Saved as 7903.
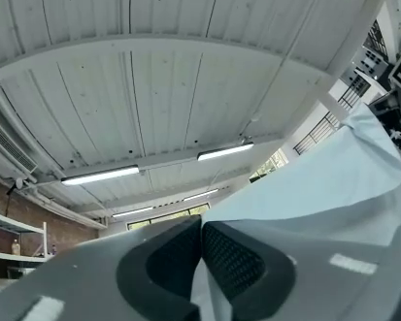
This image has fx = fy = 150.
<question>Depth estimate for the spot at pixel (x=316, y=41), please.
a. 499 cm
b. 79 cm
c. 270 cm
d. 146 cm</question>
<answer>d</answer>
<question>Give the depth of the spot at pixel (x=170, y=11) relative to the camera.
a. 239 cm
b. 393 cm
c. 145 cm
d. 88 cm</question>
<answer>d</answer>
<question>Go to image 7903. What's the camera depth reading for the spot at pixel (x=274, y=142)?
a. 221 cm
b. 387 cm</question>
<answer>b</answer>
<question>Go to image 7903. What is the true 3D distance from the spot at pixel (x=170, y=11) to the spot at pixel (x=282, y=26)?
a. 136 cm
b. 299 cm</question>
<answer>a</answer>
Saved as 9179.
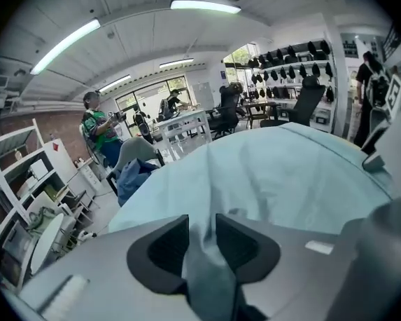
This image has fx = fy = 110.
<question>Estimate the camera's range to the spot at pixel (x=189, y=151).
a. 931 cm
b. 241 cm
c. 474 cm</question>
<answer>b</answer>
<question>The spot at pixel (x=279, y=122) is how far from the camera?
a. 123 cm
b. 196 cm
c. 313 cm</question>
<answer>a</answer>
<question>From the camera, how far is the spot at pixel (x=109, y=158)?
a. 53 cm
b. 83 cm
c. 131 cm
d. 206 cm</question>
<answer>c</answer>
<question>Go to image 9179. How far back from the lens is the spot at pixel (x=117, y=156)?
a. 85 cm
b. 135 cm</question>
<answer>b</answer>
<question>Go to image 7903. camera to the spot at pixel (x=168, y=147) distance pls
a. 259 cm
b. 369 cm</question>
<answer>a</answer>
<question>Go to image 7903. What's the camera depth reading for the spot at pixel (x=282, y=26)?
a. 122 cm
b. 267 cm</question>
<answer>a</answer>
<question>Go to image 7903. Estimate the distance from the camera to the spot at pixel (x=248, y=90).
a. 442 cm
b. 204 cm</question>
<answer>b</answer>
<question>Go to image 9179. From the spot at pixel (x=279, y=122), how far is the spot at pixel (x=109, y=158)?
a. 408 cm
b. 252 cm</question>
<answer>b</answer>
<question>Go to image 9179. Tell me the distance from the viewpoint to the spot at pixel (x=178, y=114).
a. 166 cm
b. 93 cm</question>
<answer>a</answer>
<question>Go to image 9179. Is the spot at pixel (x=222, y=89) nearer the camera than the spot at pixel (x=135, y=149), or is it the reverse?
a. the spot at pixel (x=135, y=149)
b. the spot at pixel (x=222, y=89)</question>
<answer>a</answer>
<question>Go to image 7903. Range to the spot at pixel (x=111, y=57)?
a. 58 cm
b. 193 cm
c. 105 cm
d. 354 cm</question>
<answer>c</answer>
